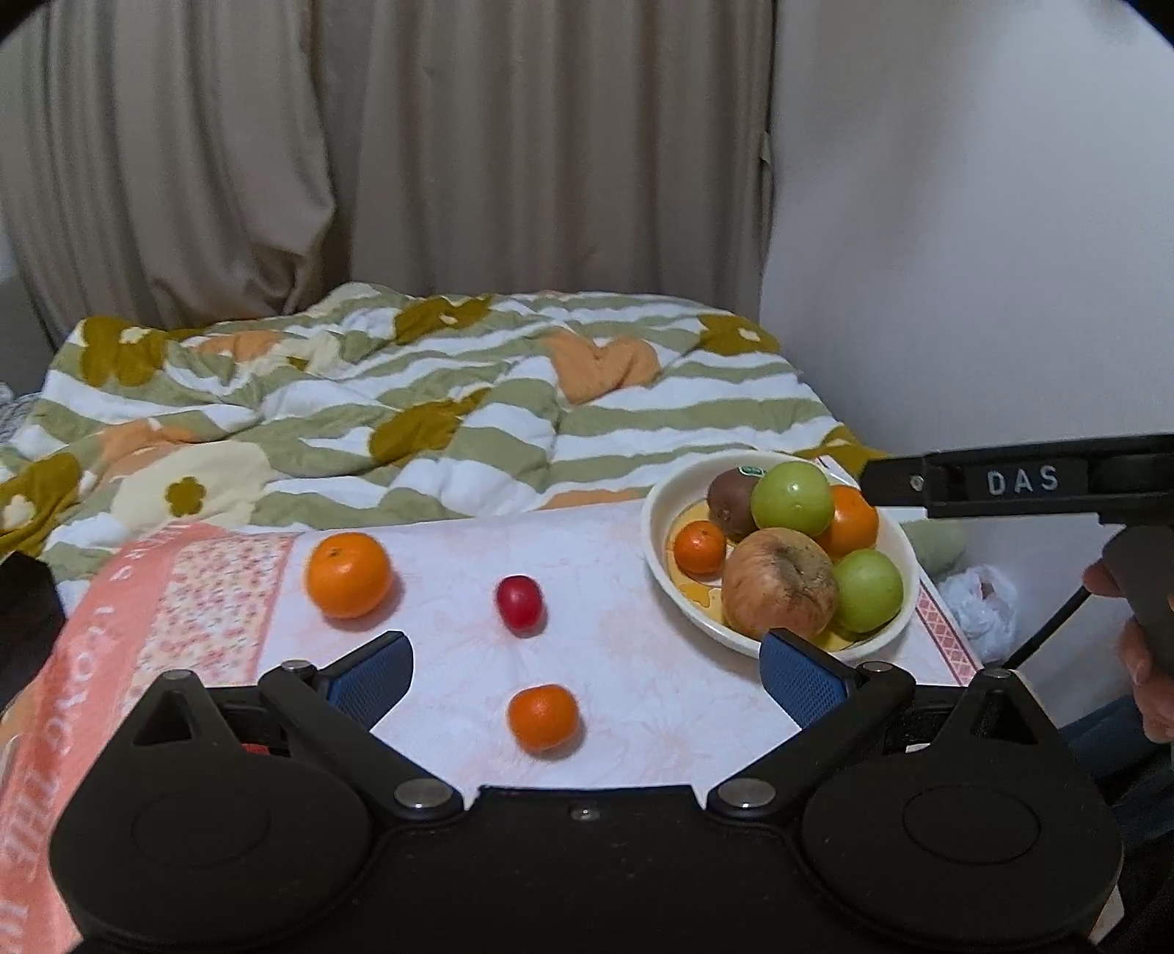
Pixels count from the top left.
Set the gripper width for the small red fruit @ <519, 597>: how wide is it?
About 27 mm.
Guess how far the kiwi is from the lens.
About 376 mm.
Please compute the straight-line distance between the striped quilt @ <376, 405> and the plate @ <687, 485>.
About 611 mm.
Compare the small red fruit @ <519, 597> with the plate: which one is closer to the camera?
The small red fruit.
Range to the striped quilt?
About 829 mm.
